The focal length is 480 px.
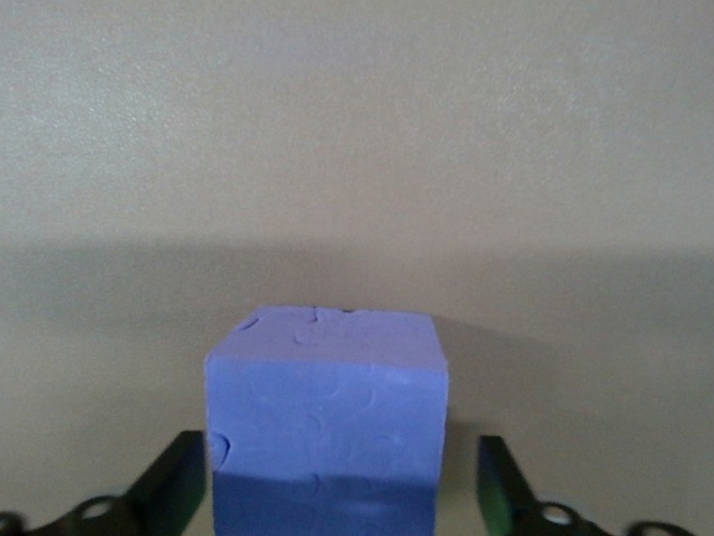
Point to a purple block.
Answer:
[327, 435]

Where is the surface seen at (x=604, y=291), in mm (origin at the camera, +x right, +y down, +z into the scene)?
(87, 8, 165)

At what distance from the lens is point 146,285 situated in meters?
0.172

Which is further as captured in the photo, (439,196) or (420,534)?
(439,196)

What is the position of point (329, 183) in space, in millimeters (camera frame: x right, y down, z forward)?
(-9, -28, 164)

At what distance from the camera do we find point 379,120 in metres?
0.160

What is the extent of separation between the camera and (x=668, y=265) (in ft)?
0.533

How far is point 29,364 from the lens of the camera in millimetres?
179

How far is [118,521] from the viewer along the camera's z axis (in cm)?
10.1

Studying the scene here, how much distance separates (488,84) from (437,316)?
8.0 cm

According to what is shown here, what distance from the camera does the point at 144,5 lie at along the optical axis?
159mm

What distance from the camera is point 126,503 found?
0.362ft

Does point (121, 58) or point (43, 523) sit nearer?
point (121, 58)

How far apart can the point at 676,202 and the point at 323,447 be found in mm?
141

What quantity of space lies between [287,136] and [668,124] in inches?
5.00

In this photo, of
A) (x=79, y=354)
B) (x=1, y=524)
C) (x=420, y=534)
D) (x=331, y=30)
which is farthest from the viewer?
(x=79, y=354)

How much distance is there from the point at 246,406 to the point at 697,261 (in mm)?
156

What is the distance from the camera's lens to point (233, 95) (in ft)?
0.530
